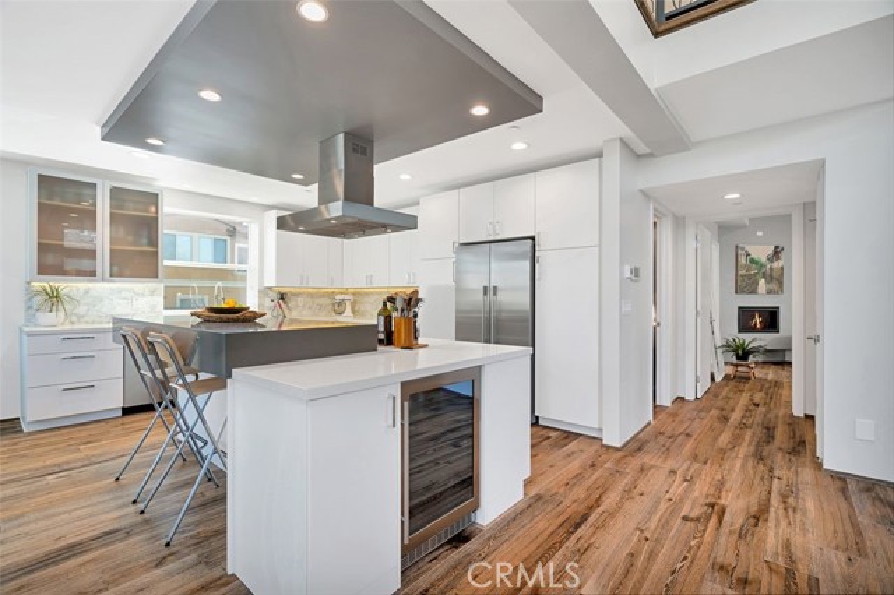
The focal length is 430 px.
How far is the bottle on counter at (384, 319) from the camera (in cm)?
267.8
